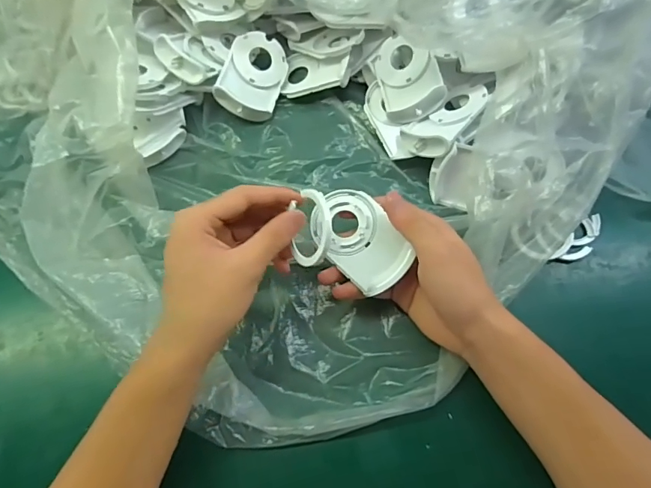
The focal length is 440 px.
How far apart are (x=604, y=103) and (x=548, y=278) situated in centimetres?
15.0

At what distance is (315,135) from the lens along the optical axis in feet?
1.396

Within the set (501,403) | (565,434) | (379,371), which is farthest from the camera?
(379,371)

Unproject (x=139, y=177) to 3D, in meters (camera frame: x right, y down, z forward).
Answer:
(-0.158, -0.058, 0.385)

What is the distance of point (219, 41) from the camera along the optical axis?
42.4 cm

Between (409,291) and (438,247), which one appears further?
(409,291)

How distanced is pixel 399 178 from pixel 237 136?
16.4cm

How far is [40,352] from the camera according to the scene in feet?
1.211

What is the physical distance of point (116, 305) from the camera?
0.355 m

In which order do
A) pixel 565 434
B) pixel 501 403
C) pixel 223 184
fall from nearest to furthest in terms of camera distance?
1. pixel 565 434
2. pixel 501 403
3. pixel 223 184

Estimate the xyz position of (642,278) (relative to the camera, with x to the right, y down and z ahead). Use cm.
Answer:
(27.1, 2.8, 36.7)

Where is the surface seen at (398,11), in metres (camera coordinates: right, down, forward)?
(0.056, -0.178, 0.327)

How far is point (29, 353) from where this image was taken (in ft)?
1.207

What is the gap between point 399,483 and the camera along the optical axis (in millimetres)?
320

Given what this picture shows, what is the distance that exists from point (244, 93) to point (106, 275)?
205 millimetres

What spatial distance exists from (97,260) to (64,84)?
0.154 meters

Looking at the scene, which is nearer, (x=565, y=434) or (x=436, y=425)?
(x=565, y=434)

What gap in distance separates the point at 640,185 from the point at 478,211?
0.565ft

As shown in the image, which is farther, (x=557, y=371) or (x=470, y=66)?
(x=470, y=66)

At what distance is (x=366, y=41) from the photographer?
0.432 metres

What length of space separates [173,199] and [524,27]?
326mm

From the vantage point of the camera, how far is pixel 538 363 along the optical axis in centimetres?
28.2

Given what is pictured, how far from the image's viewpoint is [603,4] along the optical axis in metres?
0.300
